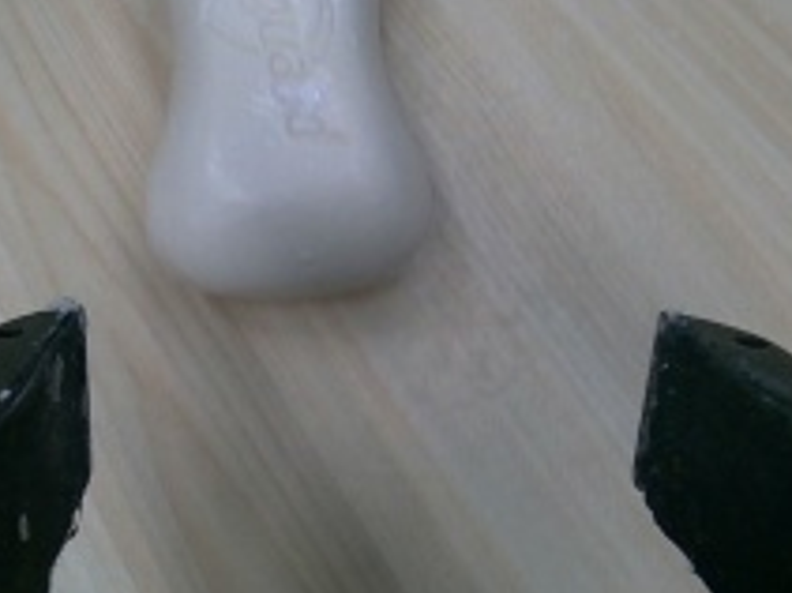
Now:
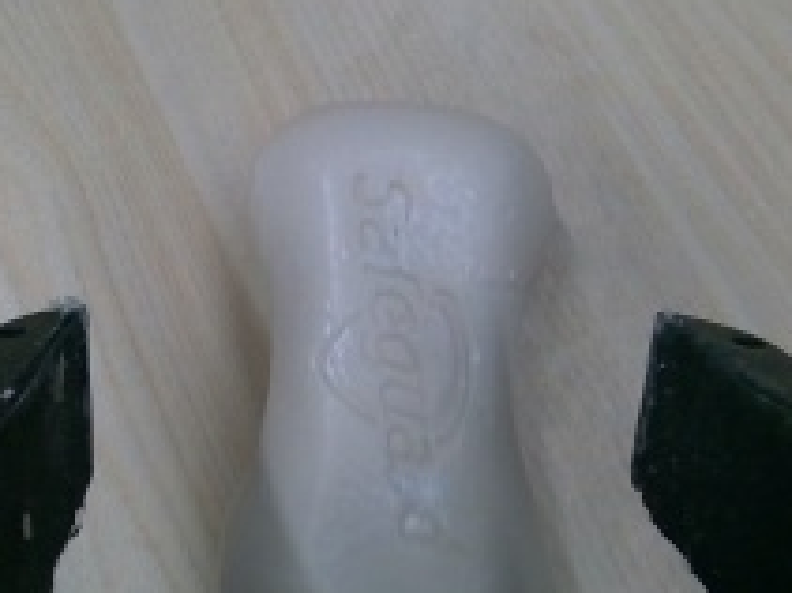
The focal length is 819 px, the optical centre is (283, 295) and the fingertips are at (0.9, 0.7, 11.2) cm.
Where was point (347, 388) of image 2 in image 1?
[231, 31]
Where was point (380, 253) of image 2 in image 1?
out of view
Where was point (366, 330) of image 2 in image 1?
out of view
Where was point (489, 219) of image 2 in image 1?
out of view
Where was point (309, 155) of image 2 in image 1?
out of view
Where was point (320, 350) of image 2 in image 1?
[206, 8]
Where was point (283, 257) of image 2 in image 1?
out of view
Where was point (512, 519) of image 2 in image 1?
[386, 123]
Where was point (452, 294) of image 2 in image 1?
out of view
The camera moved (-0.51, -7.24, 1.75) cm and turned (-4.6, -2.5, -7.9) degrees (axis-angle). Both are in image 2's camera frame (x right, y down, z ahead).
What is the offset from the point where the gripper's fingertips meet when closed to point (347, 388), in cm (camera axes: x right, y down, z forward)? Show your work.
In image 1: (231, 31)
Lens distortion: small
With the camera's turn undone = (231, 31) rotated by (4.6, 2.5, 7.9) degrees = (308, -46)
Disparity in y = -46 - 388 = -434 px
Pixels from centre = -46 - 295 = -341 px
Depth = (focal length · move down - pixels from centre · move ahead) / disparity = (819 · (-7.24) - (-341) · 1.75) / (-434) = (-5929.56 - (-596.75)) / (-434) = -5332.81 / (-434) = 12.3 cm
Right of the camera = (x - centre x) · depth / focal length = (347 - 283) · 12.3 / 819 = 1.0 cm
Down from the camera = (y - centre y) · depth / focal length = (388 - 295) · 12.3 / 819 = 1.4 cm
From the fingertips = (right, down, depth) - fingertips = (1.0, 1.4, 12.3) - (0.9, 0.7, 11.2) = (0.1, 0.7, 1.1) cm
Between the fingers? maybe
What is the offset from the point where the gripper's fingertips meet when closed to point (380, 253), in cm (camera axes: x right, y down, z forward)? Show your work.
In image 1: out of view, so can't triangulate
Depth by eye ≈ 12.6 cm
Right of the camera = (x - centre x) · depth / focal length = (380 - 283) · 12.6 / 819 = 1.5 cm
Down from the camera = (y - centre y) · depth / focal length = (253 - 295) · 12.6 / 819 = -0.6 cm
From the fingertips = (right, down, depth) - fingertips = (1.5, -0.6, 12.6) - (0.9, 0.7, 11.2) = (0.6, -1.3, 1.4) cm
Between the fingers? no
